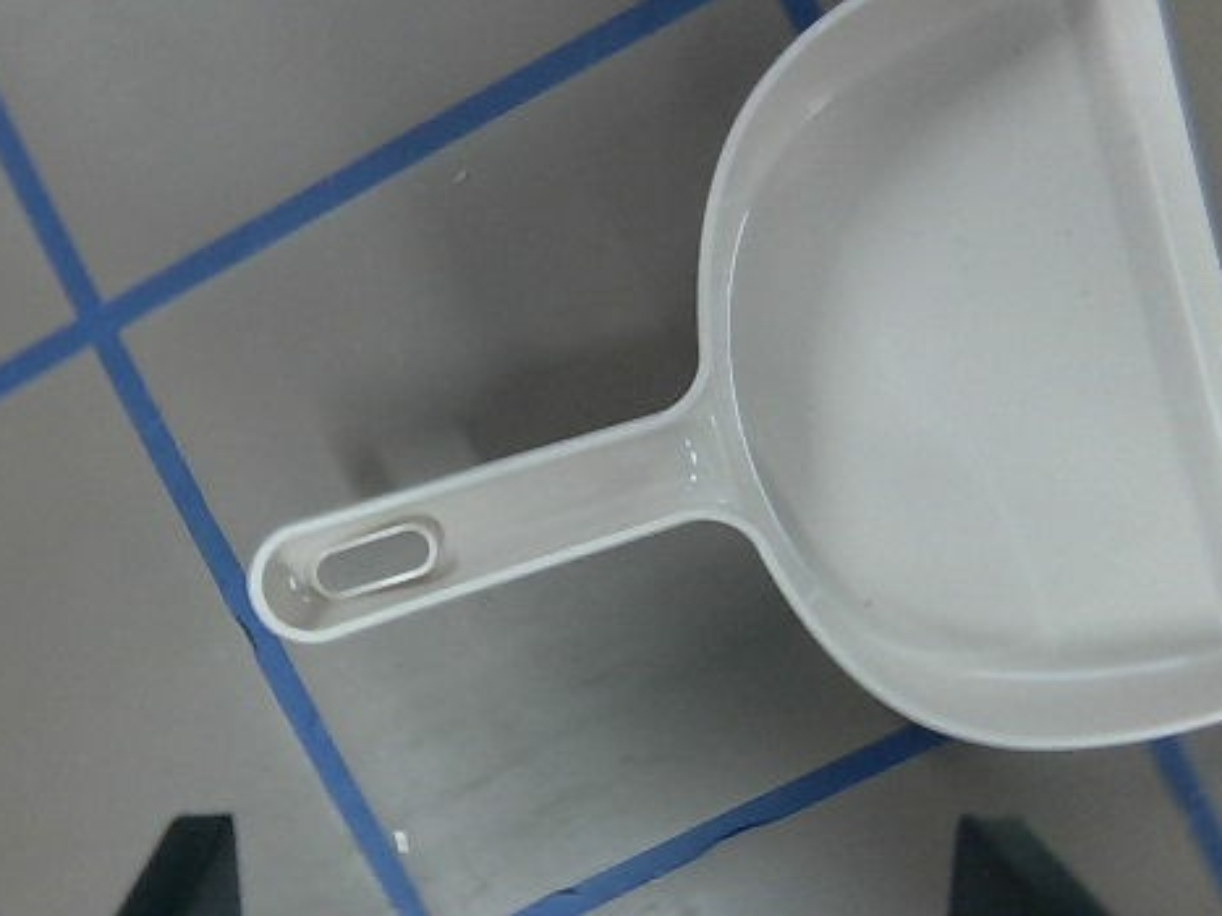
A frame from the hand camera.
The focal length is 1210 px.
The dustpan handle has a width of 0.033m.
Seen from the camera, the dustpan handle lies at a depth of 0.366m.
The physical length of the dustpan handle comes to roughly 0.140m.
